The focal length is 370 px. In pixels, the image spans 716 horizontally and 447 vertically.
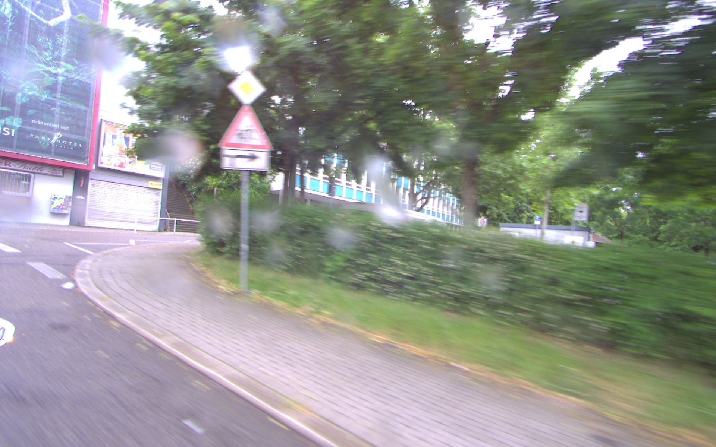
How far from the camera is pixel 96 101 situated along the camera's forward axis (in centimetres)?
2155

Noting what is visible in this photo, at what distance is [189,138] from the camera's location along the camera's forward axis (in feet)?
23.2

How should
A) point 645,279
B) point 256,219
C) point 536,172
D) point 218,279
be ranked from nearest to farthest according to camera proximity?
1. point 645,279
2. point 218,279
3. point 256,219
4. point 536,172

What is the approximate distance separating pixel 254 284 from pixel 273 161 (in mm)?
6158

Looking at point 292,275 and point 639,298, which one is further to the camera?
point 292,275

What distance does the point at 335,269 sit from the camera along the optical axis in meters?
7.23

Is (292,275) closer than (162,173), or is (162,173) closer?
(292,275)

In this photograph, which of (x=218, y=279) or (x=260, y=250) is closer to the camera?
(x=218, y=279)

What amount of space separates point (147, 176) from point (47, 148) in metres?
5.41

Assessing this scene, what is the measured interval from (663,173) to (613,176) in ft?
2.48

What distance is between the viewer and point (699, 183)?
270 inches

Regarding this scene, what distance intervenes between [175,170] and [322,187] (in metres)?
15.2

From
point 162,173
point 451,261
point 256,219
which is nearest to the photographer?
point 451,261

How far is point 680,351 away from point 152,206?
2732 centimetres

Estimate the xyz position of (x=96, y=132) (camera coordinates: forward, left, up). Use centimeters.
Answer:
(2178, 1558, 576)

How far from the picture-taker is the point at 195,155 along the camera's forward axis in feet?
28.8

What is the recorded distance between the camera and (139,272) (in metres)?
7.45

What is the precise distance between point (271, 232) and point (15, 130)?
2002 centimetres

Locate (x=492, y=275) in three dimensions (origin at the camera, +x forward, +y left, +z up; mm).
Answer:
(5558, -1999, -610)

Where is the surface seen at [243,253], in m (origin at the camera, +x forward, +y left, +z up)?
(9.14, 2.88, -0.47)

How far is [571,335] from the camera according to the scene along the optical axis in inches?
221

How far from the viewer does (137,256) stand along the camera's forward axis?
9366 millimetres

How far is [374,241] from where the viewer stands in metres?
6.66
